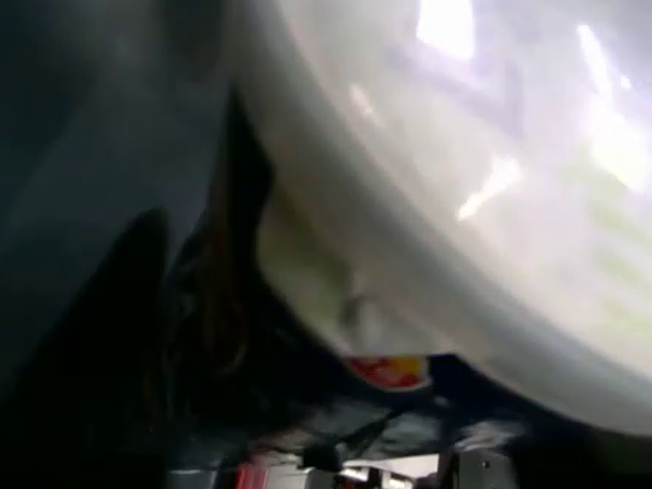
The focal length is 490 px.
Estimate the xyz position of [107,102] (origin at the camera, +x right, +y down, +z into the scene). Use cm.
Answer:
(-12.2, -7.9, 25.9)

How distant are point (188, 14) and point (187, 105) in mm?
78

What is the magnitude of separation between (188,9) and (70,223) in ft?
0.58

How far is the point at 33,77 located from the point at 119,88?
0.148 feet

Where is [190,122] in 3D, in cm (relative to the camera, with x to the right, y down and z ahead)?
(-7.9, -7.1, 27.7)

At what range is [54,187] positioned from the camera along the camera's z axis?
0.23 meters

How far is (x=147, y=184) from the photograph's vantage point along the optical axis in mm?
248

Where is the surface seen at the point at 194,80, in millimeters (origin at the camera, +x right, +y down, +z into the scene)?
(-81, -100, 291)

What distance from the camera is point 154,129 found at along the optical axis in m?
0.26

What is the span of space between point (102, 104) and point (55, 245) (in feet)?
0.29

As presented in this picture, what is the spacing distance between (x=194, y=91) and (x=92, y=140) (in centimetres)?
7.2

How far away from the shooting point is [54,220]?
8.64 inches

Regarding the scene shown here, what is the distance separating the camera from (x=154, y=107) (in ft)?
0.89

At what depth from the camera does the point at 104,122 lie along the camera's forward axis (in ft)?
0.83

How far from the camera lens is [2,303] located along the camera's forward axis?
19.7 centimetres

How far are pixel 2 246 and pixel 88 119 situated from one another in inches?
3.29

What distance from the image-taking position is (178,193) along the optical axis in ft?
0.83

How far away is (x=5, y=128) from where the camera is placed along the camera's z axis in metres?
0.23
